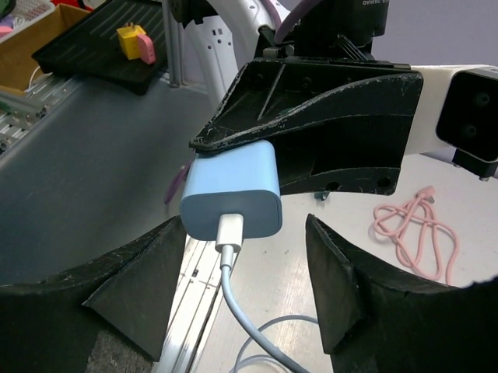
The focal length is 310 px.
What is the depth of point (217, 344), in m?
0.47
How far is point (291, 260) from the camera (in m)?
0.57
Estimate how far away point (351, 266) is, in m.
0.09
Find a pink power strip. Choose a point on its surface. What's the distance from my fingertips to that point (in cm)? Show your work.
Where the fingertips would meet: pixel (244, 222), depth ≈ 14.9 cm
Pink power strip: pixel (145, 46), depth ≈ 76.1 cm
Forward = object depth - fingertip depth = 76.1 - 14.9 = 61.2 cm
Right of the fingertips ≈ -26.9 cm
Down from the fingertips ≈ -36.7 cm
Distance = √(forward² + right² + down²) = √(61.2² + (-26.9)² + (-36.7)²) = 76.3 cm
